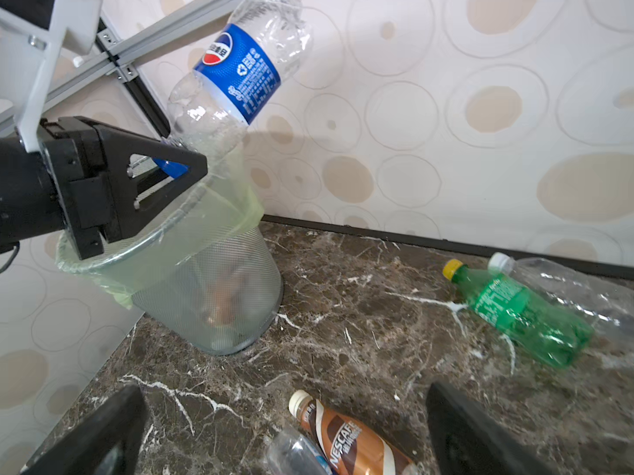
### Drawing a vertical divider line midway between the brown-labelled bottle at (x=374, y=468) and the green bottle at (x=548, y=331), which side of it is the green bottle at (x=548, y=331) on, right or left?
Right.

### For an arm entering from the left edge of the camera's view, which of the brown-labelled bottle at (x=374, y=468) or the green bottle at (x=548, y=331) is first in line?
The brown-labelled bottle.

### With pixel rows counted downward from the top edge, which has the smaller row number, the brown-labelled bottle at (x=374, y=468) or the white cap at (x=299, y=396)?
The white cap.

